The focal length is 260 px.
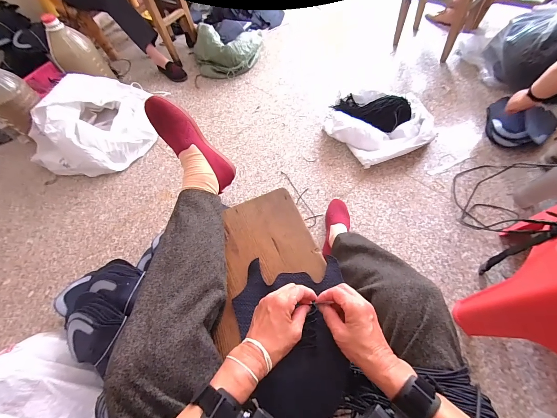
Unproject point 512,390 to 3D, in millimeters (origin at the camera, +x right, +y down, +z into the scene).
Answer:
(608, 470, 670)

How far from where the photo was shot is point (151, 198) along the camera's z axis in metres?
1.073

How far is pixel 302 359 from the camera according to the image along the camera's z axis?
41.2 centimetres

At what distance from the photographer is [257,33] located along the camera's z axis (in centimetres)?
150.0

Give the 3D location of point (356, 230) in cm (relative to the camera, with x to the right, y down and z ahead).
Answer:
(28.3, 7.7, 93.3)

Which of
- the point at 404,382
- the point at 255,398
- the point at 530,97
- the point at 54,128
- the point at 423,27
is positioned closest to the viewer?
the point at 404,382

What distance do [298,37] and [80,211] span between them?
60.36 inches

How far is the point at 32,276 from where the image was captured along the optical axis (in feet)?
3.000

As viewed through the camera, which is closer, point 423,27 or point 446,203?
point 446,203

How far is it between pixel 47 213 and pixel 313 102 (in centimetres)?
126.1

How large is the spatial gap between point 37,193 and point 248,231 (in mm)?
1144

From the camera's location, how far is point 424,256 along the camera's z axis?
859 mm

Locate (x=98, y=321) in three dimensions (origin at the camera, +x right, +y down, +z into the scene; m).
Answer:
(-0.474, 0.294, 0.678)

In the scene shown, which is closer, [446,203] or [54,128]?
[446,203]

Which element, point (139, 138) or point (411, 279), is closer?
point (411, 279)

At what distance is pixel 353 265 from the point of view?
660 millimetres

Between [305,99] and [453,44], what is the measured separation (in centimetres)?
75.5

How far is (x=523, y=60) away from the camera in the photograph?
1.055 metres

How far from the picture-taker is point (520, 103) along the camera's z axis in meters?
0.913

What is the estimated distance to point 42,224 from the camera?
102.0 centimetres

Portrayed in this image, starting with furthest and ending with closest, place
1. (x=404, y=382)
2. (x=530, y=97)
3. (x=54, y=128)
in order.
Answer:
(x=54, y=128) > (x=530, y=97) > (x=404, y=382)

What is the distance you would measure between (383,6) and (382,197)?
4.701ft

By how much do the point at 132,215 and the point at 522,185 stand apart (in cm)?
146.3
